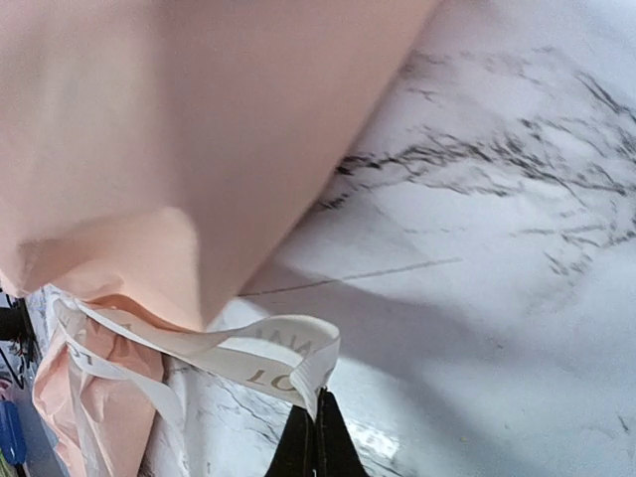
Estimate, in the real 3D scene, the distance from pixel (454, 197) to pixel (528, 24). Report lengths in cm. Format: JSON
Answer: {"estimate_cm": 7.9}
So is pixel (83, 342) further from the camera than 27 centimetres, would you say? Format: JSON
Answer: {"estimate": false}
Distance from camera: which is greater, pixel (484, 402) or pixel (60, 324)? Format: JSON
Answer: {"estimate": "pixel (60, 324)"}
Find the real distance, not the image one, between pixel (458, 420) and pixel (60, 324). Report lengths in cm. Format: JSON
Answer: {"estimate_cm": 20.0}
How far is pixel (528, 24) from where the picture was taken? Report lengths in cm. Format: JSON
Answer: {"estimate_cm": 9.6}
